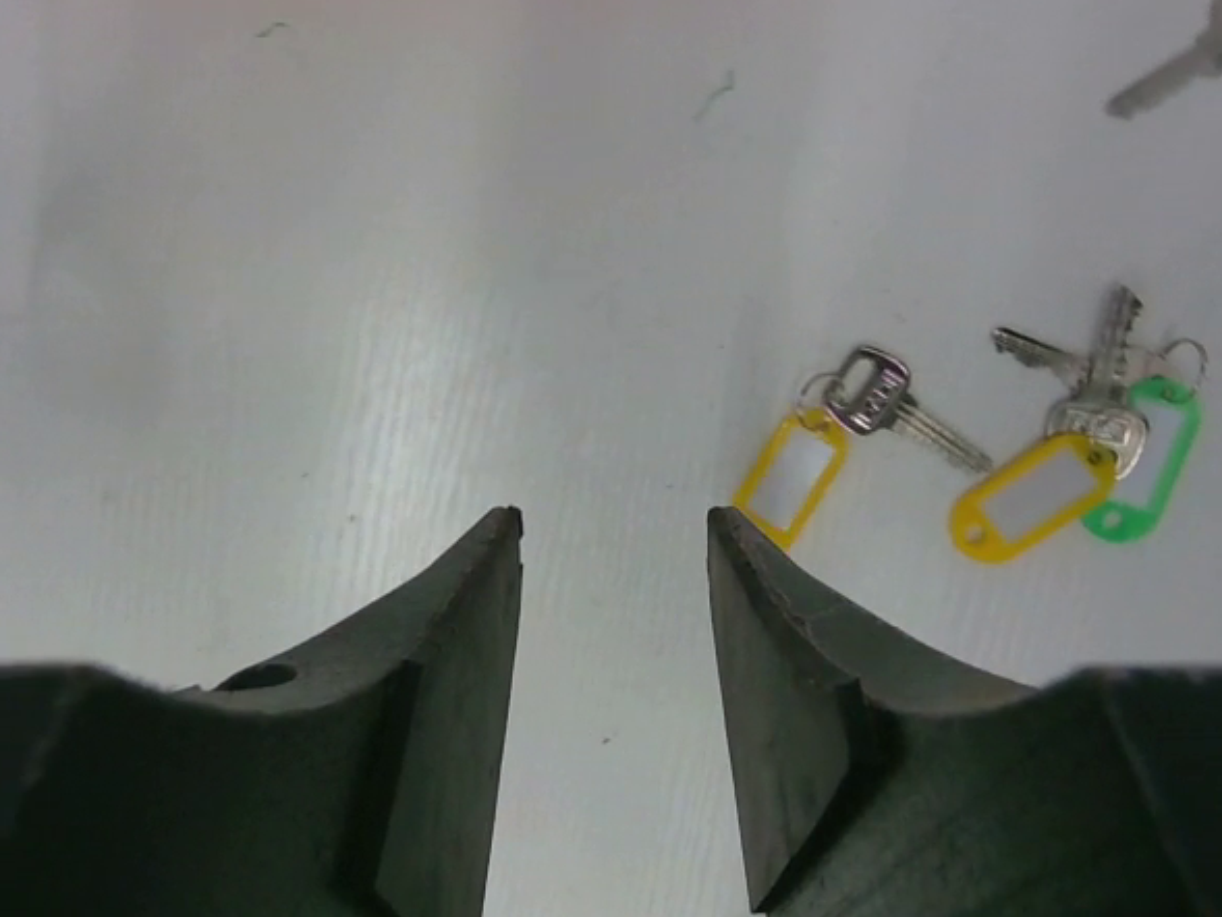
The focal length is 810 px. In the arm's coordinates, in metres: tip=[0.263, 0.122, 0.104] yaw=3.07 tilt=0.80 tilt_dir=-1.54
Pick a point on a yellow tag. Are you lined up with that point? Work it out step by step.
Yellow tag: pixel (1054, 480)
Spot straight below the gripper: (650, 454)
Offset right in the image: about 0.117 m
Offset up in the image: about -0.006 m
Image right, in the arm's axes = (cos(yaw), sin(yaw)) = (cos(3.07), sin(3.07)) = (-0.997, 0.072)
Image up, in the arm's axes = (-sin(yaw), cos(yaw)) = (-0.072, -0.997)
Move = offset right * image right + offset up * image up = 0.117 * (-0.997, 0.072) + (-0.006) * (-0.072, -0.997) = (-0.116, 0.014) m
Goal = tip + move = (0.263, 0.122) + (-0.116, 0.014) = (0.147, 0.136) m
Length of the move = sqrt((-0.116)^2 + 0.014^2) = 0.117 m
Lined up (within 0.02 m)? 0.117 >= 0.02, so no
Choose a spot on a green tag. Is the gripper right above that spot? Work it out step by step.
Green tag: pixel (1129, 515)
Spot straight below the gripper: (650, 454)
Offset right in the image: about 0.139 m
Offset up in the image: about -0.016 m
Image right, in the arm's axes = (cos(yaw), sin(yaw)) = (cos(3.07), sin(3.07)) = (-0.997, 0.072)
Image up, in the arm's axes = (-sin(yaw), cos(yaw)) = (-0.072, -0.997)
Move = offset right * image right + offset up * image up = 0.139 * (-0.997, 0.072) + (-0.016) * (-0.072, -0.997) = (-0.137, 0.026) m
Goal = tip + move = (0.263, 0.122) + (-0.137, 0.026) = (0.126, 0.148) m
Length of the move = sqrt((-0.137)^2 + 0.026^2) = 0.139 m
Lined up (within 0.02 m)? 0.139 >= 0.02, so no
